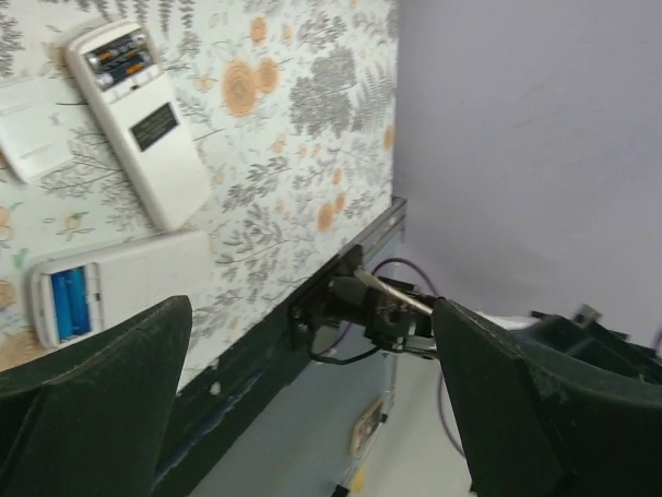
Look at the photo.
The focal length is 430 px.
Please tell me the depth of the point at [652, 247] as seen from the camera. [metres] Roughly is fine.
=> around 0.65 metres
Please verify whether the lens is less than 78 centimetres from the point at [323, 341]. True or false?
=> true
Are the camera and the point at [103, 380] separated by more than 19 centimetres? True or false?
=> false
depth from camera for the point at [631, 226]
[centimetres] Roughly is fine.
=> around 65 centimetres
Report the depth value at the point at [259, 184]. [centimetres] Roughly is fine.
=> around 41 centimetres
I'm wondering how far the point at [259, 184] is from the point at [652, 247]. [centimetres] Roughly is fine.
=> around 60 centimetres
